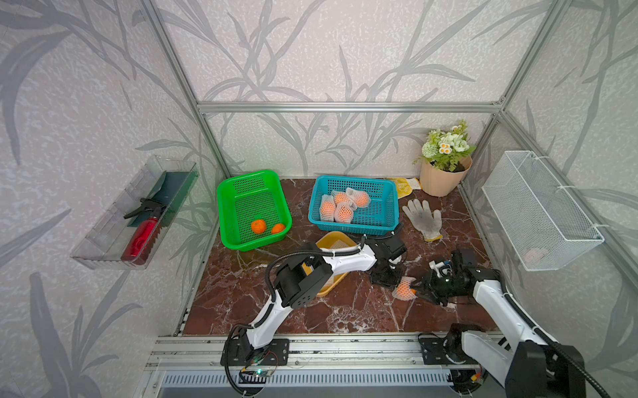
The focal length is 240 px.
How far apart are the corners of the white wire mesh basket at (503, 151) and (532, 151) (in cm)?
9.6
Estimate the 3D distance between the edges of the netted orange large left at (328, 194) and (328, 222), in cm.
12.5
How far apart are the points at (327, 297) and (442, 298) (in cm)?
37.3
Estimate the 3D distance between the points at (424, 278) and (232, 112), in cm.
95.1
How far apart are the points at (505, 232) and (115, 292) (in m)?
1.15
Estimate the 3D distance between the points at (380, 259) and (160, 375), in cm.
72.8
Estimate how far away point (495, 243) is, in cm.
103.7
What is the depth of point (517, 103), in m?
0.91
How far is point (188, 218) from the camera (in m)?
0.94
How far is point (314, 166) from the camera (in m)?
1.23
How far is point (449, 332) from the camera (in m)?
0.68
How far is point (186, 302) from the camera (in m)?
0.90
